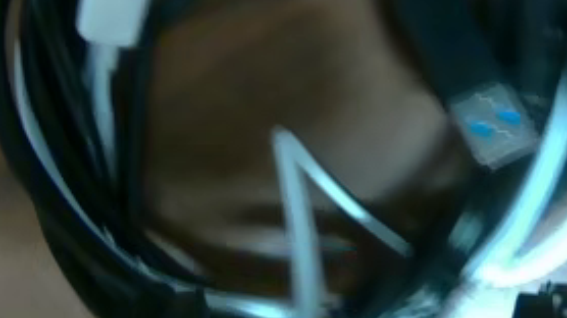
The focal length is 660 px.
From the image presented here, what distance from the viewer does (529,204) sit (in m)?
0.127

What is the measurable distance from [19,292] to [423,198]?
0.285 feet

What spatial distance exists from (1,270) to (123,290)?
0.033 meters

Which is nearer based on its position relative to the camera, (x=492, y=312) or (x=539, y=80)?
(x=539, y=80)

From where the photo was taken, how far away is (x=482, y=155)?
0.128 meters

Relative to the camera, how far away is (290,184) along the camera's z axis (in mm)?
144

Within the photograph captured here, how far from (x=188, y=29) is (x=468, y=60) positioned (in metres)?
0.058

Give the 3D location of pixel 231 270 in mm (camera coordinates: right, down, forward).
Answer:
(-11, 23, 148)

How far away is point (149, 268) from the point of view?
0.439 feet

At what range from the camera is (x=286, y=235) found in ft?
0.482

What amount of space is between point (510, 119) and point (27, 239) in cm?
10.1

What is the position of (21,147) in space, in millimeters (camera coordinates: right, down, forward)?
(-46, -2, 125)

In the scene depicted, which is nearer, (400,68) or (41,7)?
(41,7)

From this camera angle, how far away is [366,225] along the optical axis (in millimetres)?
144

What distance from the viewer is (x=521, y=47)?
0.128 metres

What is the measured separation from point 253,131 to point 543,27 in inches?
2.52

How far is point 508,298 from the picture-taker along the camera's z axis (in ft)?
0.494

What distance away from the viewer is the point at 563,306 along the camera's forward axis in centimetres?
8.7

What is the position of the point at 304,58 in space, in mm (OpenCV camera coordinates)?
(5, -22, 142)

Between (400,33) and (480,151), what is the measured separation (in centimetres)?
3.2
